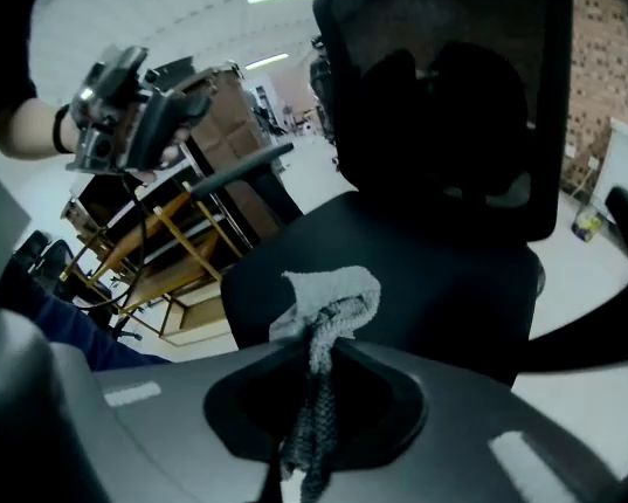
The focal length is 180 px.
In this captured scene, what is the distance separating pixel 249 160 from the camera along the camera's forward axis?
339 mm

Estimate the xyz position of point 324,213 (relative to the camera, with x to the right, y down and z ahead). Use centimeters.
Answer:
(2.7, -9.9, 45.5)

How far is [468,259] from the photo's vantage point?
21.8cm

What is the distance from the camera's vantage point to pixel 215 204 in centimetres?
79.5

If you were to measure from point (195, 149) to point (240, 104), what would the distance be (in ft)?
0.86

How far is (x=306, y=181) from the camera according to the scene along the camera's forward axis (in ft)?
7.76

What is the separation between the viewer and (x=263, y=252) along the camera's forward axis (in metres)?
0.40

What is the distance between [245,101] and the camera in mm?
584

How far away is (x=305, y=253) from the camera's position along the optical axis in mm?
354

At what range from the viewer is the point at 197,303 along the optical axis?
107.3 cm

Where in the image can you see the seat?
[427, 259]

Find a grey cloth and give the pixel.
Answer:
(330, 296)

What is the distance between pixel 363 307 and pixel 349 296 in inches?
0.43

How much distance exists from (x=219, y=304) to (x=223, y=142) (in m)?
0.89

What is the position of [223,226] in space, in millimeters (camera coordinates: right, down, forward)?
(-471, -130, 870)

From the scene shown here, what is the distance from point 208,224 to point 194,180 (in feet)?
0.72
